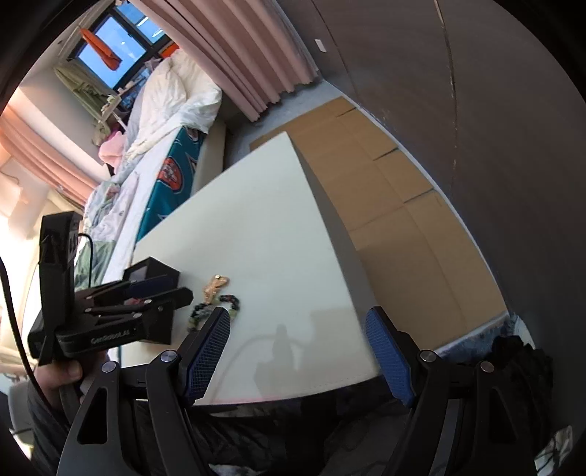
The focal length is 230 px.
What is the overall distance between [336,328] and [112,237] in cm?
82.0

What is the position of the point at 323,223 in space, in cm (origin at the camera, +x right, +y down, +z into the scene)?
(2.7, -2.9, 22.4)

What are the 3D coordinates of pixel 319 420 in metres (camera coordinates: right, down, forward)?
(0.053, 0.384, 0.408)

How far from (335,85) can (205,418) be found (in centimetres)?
176.8

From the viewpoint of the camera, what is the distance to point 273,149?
0.333 metres

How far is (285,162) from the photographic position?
30.1 centimetres

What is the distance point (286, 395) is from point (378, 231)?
2.000 ft

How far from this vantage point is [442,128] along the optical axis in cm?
42.6

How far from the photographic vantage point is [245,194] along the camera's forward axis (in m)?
0.315

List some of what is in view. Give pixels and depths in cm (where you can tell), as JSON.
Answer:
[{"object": "brooch", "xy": [216, 285], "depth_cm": 26.3}, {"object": "box", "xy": [154, 272]}]

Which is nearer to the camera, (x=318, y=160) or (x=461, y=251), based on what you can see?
(x=461, y=251)

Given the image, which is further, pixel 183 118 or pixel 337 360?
pixel 183 118

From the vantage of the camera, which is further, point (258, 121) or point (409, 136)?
point (258, 121)

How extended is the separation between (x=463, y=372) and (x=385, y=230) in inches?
25.74

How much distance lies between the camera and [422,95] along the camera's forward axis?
16.60 inches

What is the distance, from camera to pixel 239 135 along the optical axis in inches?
58.63

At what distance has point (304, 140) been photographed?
1091 millimetres

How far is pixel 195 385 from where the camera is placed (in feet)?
0.222
